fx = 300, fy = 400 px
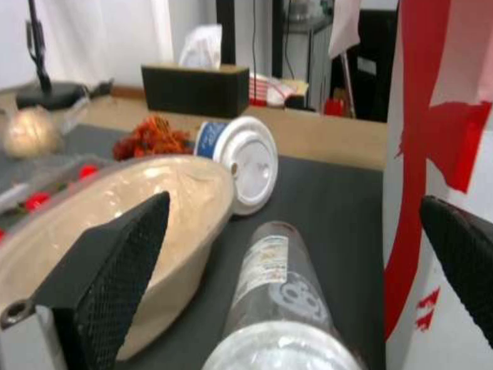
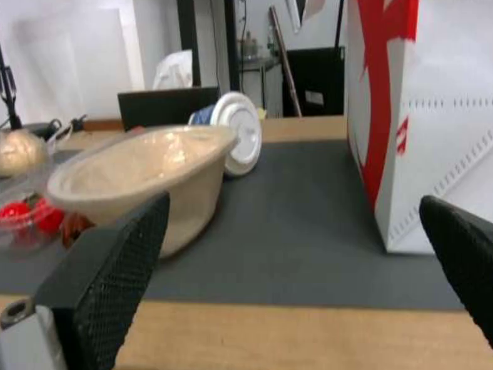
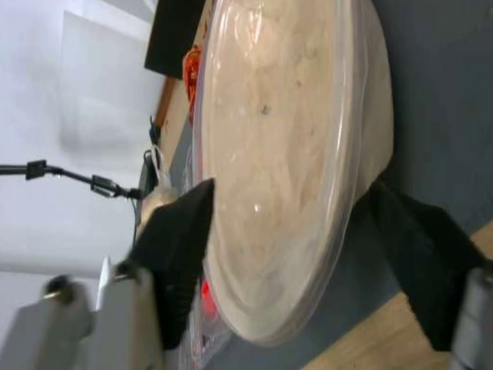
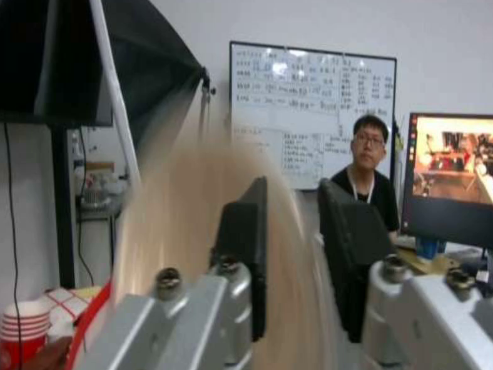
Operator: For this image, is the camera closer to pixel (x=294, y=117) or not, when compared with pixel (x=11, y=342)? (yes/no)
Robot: No.
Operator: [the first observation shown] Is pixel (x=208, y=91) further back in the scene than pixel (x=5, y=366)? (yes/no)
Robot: Yes.
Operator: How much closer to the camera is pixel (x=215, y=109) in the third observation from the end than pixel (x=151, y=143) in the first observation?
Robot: 86 millimeters.
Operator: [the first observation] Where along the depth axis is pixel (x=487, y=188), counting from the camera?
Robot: 124 millimeters.
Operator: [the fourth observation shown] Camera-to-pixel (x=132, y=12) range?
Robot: 1116 millimeters.
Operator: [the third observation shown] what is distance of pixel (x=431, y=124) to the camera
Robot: 139 millimeters.
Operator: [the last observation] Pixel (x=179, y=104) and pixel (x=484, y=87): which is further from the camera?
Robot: Pixel (x=484, y=87).
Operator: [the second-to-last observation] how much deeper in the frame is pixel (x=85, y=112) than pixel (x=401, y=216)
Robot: 730 millimeters.
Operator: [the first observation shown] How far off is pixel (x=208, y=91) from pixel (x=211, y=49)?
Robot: 79 millimeters.
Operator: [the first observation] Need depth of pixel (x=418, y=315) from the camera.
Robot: 155 millimeters.
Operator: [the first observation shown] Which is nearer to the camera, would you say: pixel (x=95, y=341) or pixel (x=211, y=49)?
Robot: Pixel (x=95, y=341).
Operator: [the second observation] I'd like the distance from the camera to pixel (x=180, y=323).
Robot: 220 millimeters.
